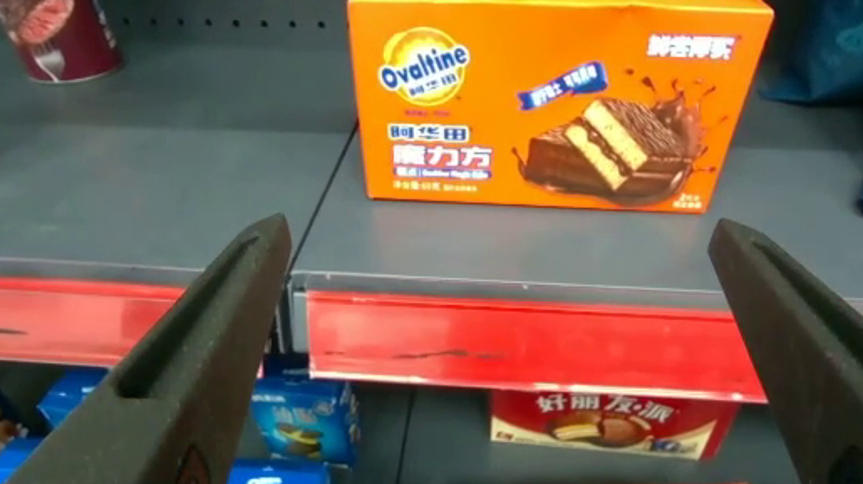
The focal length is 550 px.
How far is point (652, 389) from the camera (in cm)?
28.1
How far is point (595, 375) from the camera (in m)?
0.283
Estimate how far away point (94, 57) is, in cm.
47.0
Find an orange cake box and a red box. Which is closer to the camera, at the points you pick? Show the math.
Orange cake box: pixel (552, 91), depth ≈ 29.5 cm
Red box: pixel (622, 424), depth ≈ 66.6 cm
Comparison: 29.5 < 66.6
Closer: orange cake box
